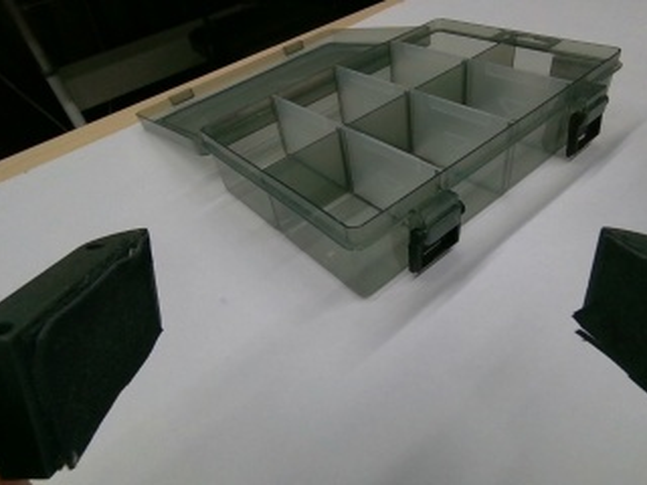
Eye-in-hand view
**Question:** the depth at the box seen at <397, 130>?
[a] 6.0 cm
[b] 24.1 cm
[c] 12.0 cm
**Answer:** [b]

**Question:** Depth of point <459, 277> from the viewer?
[a] 38.9 cm
[b] 18.7 cm
**Answer:** [b]

**Question:** Report the depth value at point <555, 150>.
[a] 7.7 cm
[b] 13.4 cm
[c] 23.3 cm
[d] 40.4 cm
**Answer:** [c]

**Question:** Camera-to-point <199, 314> range?
[a] 19.8 cm
[b] 73.9 cm
[c] 38.2 cm
[d] 10.2 cm
**Answer:** [a]

**Question:** Give the depth of point <385, 302> relative to the camera.
[a] 39.7 cm
[b] 18.5 cm
**Answer:** [b]

**Question:** Which is the more faraway one, point <5, 271> or point <399, 352>?
[a] point <399, 352>
[b] point <5, 271>
**Answer:** [b]

**Question:** How much distance separates the camera from point <249, 451>?
[a] 14.8 cm
[b] 8.2 cm
**Answer:** [a]

